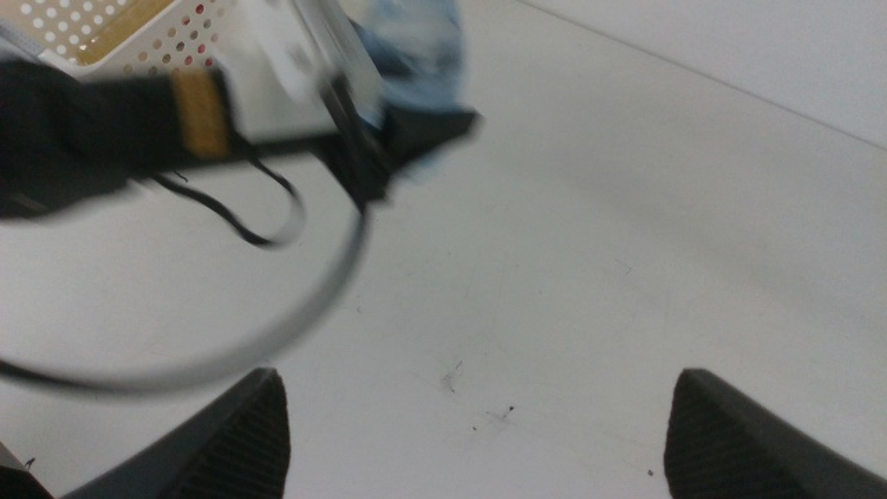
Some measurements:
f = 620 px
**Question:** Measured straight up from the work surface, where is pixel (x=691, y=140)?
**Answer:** roughly 0.000 m

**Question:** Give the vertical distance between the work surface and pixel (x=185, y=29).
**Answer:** roughly 0.128 m

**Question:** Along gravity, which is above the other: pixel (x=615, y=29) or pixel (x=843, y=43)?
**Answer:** pixel (x=843, y=43)

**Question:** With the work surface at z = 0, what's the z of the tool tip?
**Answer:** roughly 0.342 m

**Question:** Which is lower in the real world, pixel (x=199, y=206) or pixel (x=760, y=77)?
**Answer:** pixel (x=199, y=206)

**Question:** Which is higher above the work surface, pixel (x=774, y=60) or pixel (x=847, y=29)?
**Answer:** pixel (x=847, y=29)

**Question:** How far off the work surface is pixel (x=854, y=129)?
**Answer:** roughly 0.017 m

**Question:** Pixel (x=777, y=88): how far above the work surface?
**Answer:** roughly 0.030 m

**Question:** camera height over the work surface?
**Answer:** roughly 0.462 m

